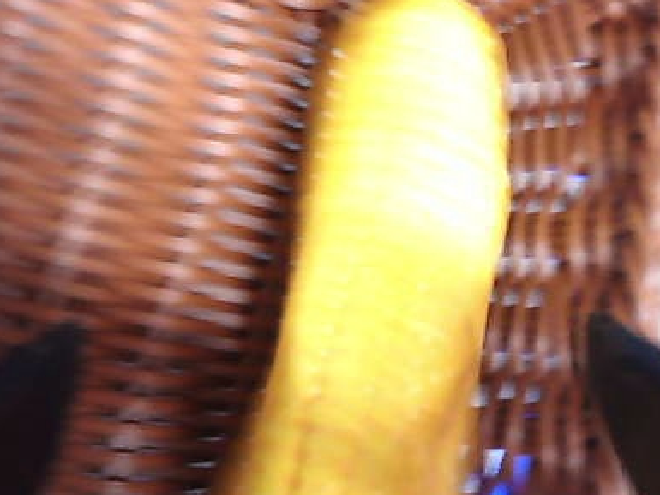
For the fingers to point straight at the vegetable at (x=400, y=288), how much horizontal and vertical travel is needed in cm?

Jog 1.1 centimeters right and 1.0 centimeters up.

